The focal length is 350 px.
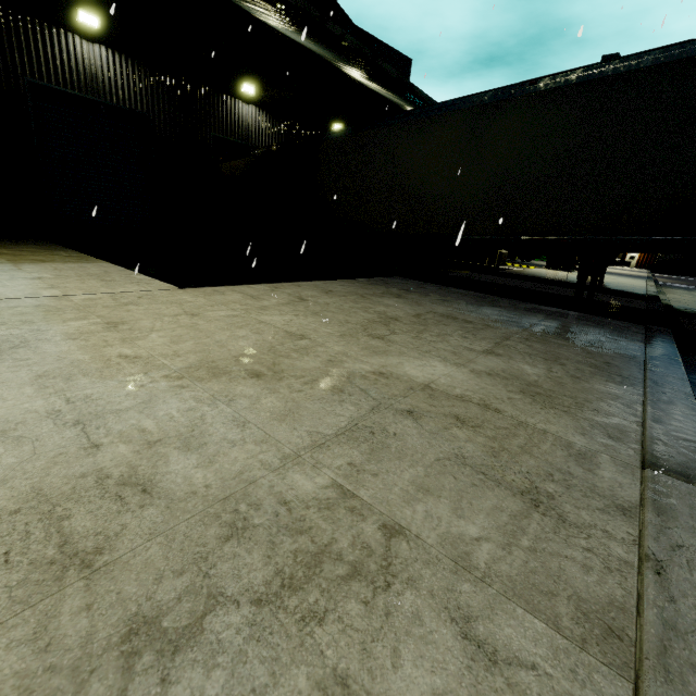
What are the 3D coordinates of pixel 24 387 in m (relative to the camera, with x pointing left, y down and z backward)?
(1.79, 0.22, -1.92)

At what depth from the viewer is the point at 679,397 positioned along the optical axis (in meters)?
2.79

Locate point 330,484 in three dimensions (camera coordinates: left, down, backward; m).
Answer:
(0.08, 0.57, -1.46)

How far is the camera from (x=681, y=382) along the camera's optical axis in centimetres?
316

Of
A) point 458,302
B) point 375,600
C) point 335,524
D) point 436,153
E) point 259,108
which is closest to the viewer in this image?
point 375,600

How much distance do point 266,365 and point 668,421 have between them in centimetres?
279

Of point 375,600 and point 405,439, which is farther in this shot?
point 405,439

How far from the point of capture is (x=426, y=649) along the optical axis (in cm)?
91

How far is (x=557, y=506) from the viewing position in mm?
1480

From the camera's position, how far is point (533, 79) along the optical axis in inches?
249

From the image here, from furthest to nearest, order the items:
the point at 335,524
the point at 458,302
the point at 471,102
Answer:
1. the point at 471,102
2. the point at 458,302
3. the point at 335,524

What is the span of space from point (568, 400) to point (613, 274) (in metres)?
26.7

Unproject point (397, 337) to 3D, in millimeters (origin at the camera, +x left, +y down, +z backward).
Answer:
(-516, -108, -3629)

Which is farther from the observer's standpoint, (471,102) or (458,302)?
(471,102)

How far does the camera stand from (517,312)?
577cm

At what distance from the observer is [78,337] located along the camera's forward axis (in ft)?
8.84

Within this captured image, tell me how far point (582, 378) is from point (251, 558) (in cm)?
306

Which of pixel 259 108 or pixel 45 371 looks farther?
pixel 259 108

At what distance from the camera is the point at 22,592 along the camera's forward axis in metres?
0.94

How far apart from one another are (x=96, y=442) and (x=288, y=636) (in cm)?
121

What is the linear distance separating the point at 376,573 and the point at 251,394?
1.31 m

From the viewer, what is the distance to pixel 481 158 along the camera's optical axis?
23.3 ft

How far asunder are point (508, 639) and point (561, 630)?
0.58 ft
